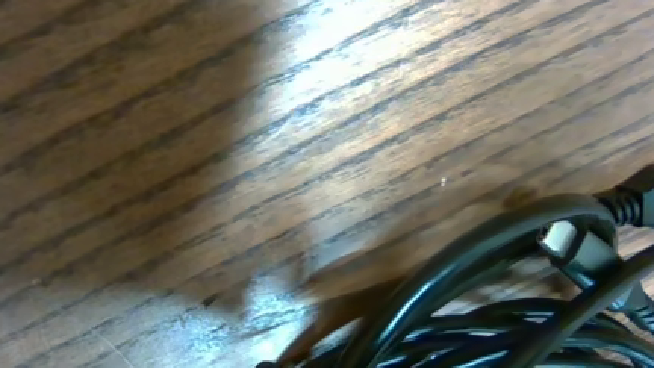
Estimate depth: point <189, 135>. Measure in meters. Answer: 0.087 metres.
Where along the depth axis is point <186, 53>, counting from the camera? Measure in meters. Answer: 0.082 metres.
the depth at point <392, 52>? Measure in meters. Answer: 0.093 metres.
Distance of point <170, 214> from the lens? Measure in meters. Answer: 0.091 metres.
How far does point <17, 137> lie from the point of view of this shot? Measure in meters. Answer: 0.079 metres.
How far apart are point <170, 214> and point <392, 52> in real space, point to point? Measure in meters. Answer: 0.051 metres.
